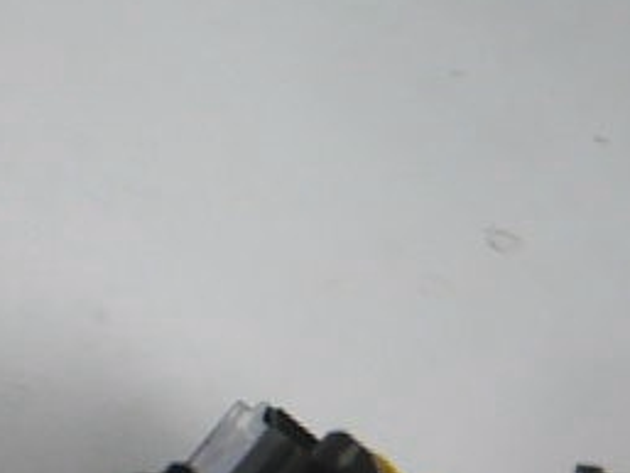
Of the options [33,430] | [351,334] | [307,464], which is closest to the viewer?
[307,464]

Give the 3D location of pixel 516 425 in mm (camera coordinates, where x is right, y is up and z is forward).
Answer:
(52, -49, 310)

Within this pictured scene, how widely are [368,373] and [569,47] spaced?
0.11 meters

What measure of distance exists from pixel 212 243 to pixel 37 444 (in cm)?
6.4

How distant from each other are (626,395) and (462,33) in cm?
10.7

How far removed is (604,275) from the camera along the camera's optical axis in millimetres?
321

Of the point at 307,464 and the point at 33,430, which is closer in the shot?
the point at 307,464

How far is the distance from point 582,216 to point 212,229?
10.0 centimetres

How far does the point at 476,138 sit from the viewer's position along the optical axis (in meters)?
0.32

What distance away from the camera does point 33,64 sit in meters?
0.30

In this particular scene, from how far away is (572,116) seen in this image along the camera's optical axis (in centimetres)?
32.7

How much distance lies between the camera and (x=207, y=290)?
0.981 feet

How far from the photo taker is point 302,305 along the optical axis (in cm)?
30.3

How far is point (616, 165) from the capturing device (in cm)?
32.7

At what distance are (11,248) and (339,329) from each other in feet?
0.27

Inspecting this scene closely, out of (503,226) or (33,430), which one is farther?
(503,226)

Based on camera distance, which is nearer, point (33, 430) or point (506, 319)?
point (33, 430)

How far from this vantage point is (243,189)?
30.5cm

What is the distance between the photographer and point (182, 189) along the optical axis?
30.2 cm

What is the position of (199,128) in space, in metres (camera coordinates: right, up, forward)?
(-0.029, 0.027, 0.306)

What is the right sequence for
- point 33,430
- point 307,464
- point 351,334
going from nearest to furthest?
1. point 307,464
2. point 33,430
3. point 351,334

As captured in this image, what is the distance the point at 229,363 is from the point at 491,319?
70 millimetres

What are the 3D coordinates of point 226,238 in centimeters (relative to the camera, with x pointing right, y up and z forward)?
(-2.2, -0.1, 30.2)
